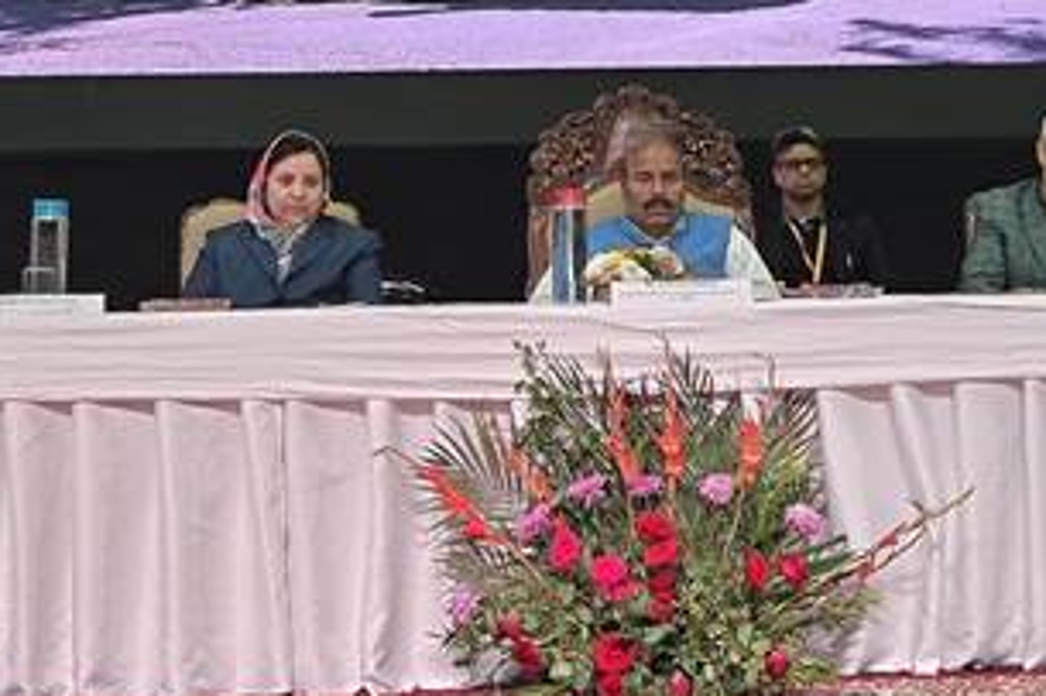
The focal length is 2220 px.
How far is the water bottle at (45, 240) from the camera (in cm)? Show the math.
Edge pixels: (50, 197), (42, 293)
Actual span ~ 17.1 cm
Span in pixels = sqrt((50 - 42)**2 + (293 - 197)**2) = 96 px
Depth = focal length * actual span / span in pixels = 2220 * 17.1 / 96 = 395.4 cm
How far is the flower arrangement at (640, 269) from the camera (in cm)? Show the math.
Edge pixels: (583, 276), (680, 260)
Actual span ~ 16.9 cm
Span in pixels = sqrt((680 - 583)**2 + (276 - 260)**2) = 98 px
Depth = focal length * actual span / span in pixels = 2220 * 16.9 / 98 = 382.8 cm
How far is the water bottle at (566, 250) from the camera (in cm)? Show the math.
Edge pixels: (567, 185), (564, 302)
Actual span ~ 20.9 cm
Span in pixels = sqrt((567 - 564)**2 + (302 - 185)**2) = 117 px
Depth = focal length * actual span / span in pixels = 2220 * 20.9 / 117 = 396.6 cm
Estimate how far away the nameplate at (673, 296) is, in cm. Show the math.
Edge pixels: (609, 293), (755, 293)
Actual span ~ 23.5 cm
Span in pixels = 755 - 609 = 146 px
Depth = focal length * actual span / span in pixels = 2220 * 23.5 / 146 = 357.3 cm
